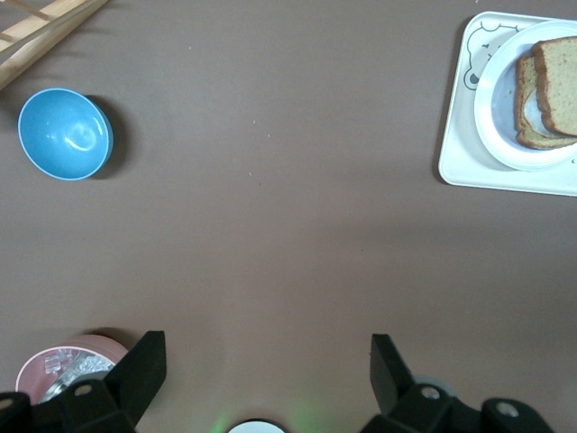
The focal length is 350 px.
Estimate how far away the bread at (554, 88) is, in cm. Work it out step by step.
Actual size ≈ 13.1 cm
Edges: (554, 40), (554, 132)
Size in pixels = 132 − 40 = 92 px
Depth = focal length × actual size / size in pixels = 350 × 13.1 / 92 = 49.8 cm
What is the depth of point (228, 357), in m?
0.673
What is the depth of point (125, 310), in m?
0.646
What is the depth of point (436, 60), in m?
0.556
